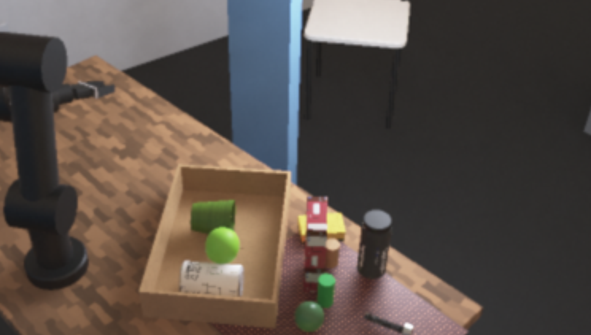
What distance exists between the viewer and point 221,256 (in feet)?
4.64

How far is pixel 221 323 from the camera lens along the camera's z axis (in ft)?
4.59

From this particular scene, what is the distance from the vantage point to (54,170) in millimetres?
1339

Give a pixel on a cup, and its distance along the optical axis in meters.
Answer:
[213, 216], 1.522 meters

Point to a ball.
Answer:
(309,316)

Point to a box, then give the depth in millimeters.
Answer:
(315, 242), 1376 millimeters

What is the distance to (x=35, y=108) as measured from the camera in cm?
126.1

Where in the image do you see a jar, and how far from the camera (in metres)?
[374,245], 1.430 metres

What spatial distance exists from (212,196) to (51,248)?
404mm

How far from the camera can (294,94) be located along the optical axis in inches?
104.16

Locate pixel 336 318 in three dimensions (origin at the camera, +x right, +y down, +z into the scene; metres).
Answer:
(0.077, 0.294, 1.420)

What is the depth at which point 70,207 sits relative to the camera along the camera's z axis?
1.39 m

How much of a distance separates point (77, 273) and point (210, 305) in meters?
0.30

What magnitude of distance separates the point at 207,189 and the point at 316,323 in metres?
0.47

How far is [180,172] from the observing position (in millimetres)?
1647

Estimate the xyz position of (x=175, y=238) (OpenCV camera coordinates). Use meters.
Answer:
(-0.263, 0.156, 1.568)

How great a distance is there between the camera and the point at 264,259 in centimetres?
152.9
